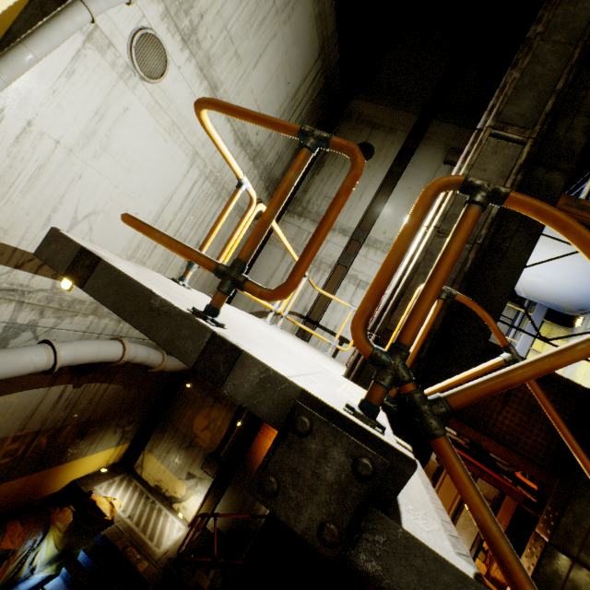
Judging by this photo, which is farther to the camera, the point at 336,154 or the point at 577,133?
the point at 336,154

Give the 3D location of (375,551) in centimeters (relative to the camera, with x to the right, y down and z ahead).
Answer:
(31, 99, 114)

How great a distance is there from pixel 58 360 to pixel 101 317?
81.9 inches

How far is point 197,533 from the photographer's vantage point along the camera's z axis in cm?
962

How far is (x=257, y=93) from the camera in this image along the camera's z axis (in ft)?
27.1

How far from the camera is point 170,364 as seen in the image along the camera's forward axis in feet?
27.9

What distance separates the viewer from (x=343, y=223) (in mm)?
11086

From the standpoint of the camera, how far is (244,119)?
6.53 feet

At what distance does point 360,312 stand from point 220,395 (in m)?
10.3

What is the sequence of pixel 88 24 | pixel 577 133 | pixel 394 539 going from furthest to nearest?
pixel 88 24, pixel 577 133, pixel 394 539

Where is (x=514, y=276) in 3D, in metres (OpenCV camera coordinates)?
(2.68, -0.23, 3.60)

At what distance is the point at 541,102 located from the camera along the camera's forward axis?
3705 millimetres

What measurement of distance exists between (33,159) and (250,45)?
18.6 ft

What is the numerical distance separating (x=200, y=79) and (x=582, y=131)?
699 centimetres

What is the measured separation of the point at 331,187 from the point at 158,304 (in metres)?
11.0

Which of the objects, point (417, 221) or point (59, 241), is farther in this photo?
point (59, 241)

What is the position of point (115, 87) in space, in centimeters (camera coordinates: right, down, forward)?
(-320, -371, 526)

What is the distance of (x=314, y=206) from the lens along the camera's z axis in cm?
1152

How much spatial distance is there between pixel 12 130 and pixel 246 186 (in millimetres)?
4058

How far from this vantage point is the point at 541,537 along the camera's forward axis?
10.0ft

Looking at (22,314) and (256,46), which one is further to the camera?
(256,46)

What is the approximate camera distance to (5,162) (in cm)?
448

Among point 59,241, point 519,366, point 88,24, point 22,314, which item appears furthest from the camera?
point 22,314
